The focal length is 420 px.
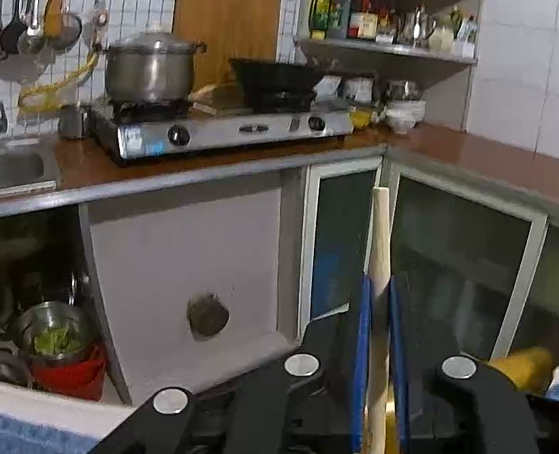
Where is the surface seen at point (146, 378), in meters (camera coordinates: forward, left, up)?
(1.079, 0.386, -0.418)

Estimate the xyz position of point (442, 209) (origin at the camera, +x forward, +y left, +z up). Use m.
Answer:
(1.161, -0.471, 0.046)

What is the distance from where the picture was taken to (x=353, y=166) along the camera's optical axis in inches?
47.55

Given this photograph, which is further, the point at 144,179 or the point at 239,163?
the point at 239,163

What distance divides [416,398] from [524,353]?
142 mm

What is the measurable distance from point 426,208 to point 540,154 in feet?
1.873

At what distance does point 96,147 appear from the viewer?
3.415ft

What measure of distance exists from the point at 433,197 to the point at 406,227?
0.156 m

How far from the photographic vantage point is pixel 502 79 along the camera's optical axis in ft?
4.612

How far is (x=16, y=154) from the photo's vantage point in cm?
94.1

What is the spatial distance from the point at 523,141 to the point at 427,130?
1.283 feet

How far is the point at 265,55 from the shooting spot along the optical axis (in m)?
1.503

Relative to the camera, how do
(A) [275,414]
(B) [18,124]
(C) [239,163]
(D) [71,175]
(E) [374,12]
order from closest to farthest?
1. (A) [275,414]
2. (D) [71,175]
3. (C) [239,163]
4. (B) [18,124]
5. (E) [374,12]

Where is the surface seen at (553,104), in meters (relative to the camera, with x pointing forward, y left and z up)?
(1.257, -0.993, 0.443)

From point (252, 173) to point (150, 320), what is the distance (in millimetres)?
462

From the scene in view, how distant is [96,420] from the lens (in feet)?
1.003

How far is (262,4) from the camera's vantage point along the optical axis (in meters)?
1.413

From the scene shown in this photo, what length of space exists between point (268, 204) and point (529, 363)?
100.8 centimetres

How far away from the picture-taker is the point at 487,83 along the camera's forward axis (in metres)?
1.462

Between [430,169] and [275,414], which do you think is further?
[430,169]

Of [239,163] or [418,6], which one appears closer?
[239,163]

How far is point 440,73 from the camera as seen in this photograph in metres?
1.612

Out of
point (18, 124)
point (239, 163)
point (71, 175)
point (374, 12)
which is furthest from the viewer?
point (374, 12)
